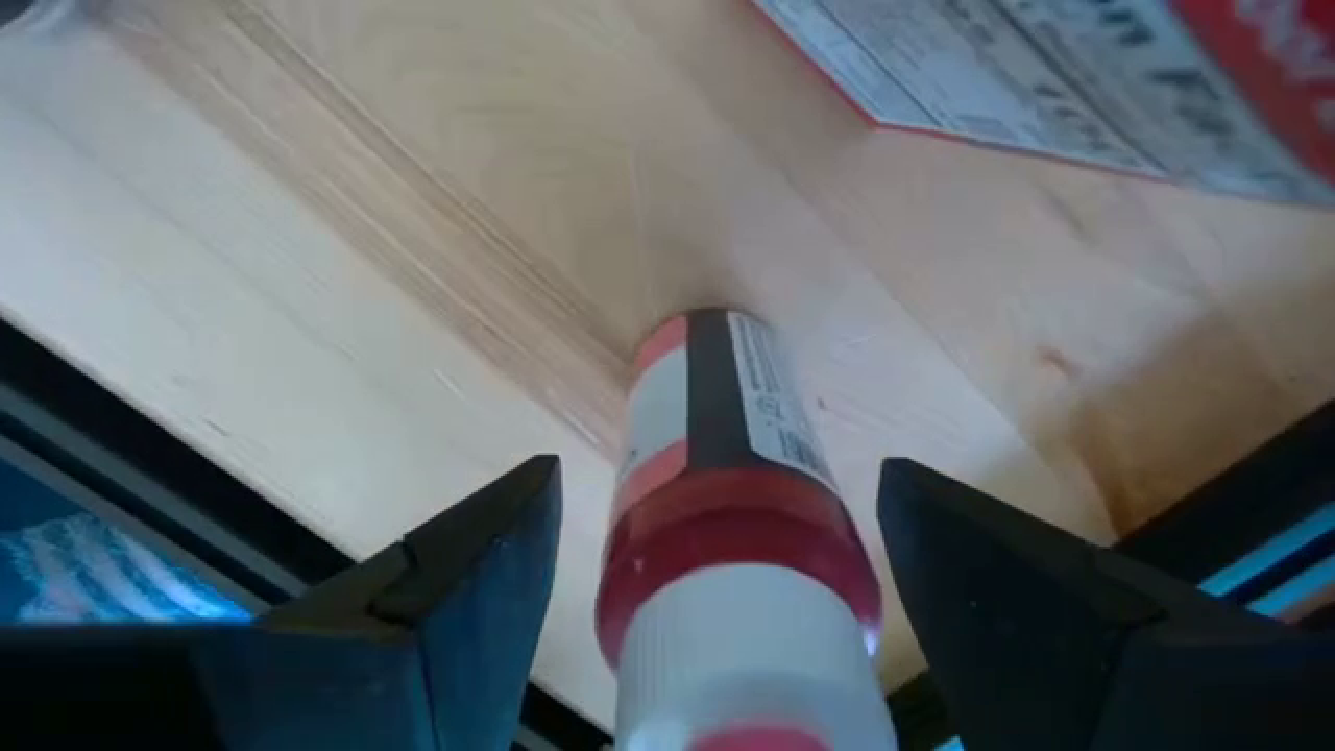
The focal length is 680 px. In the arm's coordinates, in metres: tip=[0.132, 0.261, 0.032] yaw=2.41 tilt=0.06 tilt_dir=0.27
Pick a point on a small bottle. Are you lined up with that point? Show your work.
Small bottle: at (722, 520)
Where the gripper would land: (718, 375)
Error right in the picture: about -0.003 m
Error up in the picture: about 0.016 m (as if seen from straight overhead; perspective puts the point's pixel below the landing spot)
Picture right, in the arm's axes = (cos(yaw), sin(yaw)) = (cos(2.41), sin(2.41)) = (-0.744, 0.668)
Picture up, in the arm's axes = (-sin(yaw), cos(yaw)) = (-0.668, -0.744)
Move = error right * picture right + error up * picture up = -0.003 * (-0.744, 0.668) + 0.016 * (-0.668, -0.744) = (-0.008, -0.014) m
New position = tip + move = (0.132, 0.261) + (-0.008, -0.014) = (0.124, 0.247) m
Distance to move = sqrt((-0.008)^2 + (-0.014)^2) = 0.016 m
Lined up (within 0.02 m)? 0.016 < 0.02, so yes
